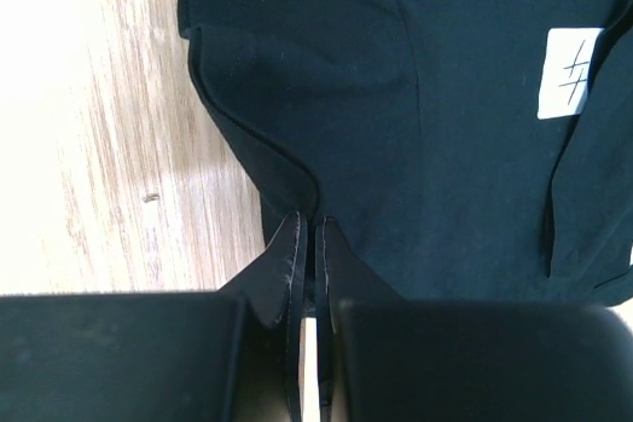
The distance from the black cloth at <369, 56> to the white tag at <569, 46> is 12.4 centimetres.
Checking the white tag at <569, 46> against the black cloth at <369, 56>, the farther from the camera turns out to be the white tag.
